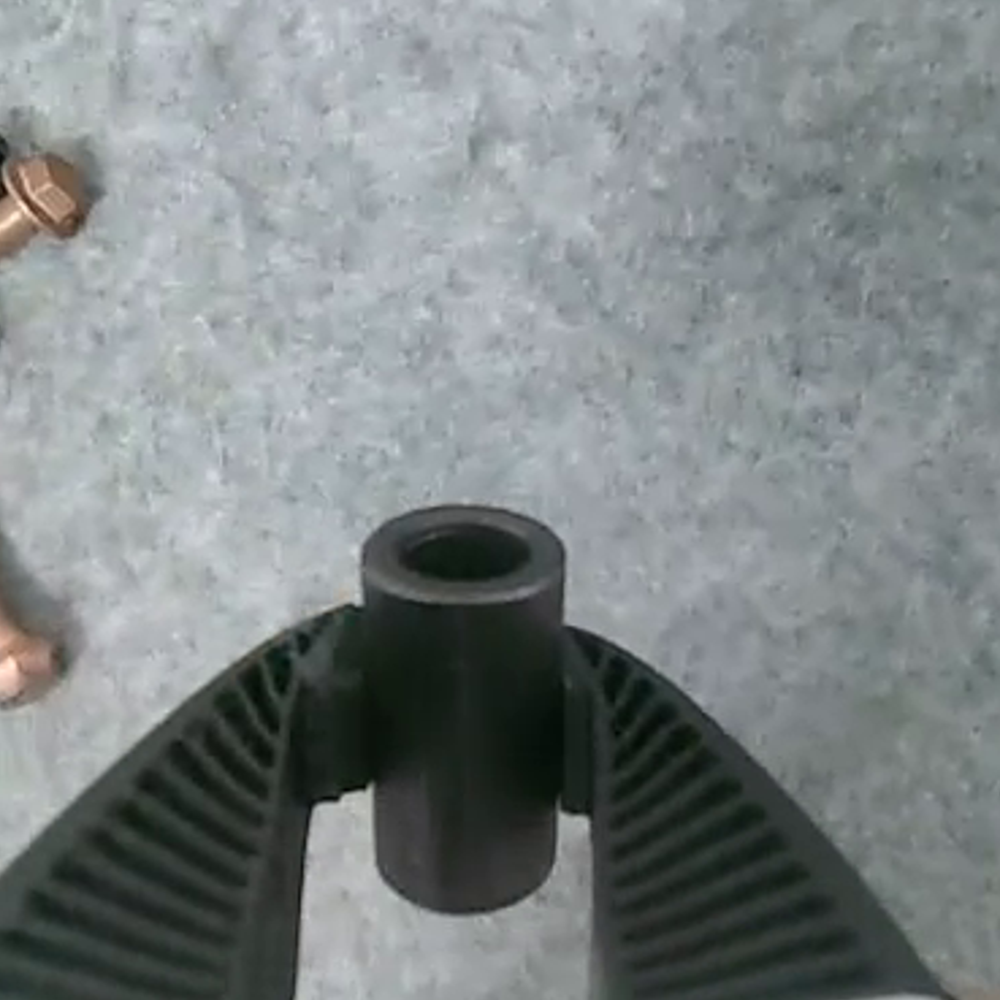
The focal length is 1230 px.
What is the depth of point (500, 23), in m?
0.262
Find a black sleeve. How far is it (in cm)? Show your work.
Pixel: (462, 752)
Edge pixels: (462, 505), (462, 911)
Apparent size = 911 - 505 = 406 px
True size ~ 4.2 cm
Distance = focal length * true size / apparent size = 1230 * 4.2 / 406 = 12.7 cm
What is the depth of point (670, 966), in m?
0.086
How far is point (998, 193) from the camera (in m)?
0.241
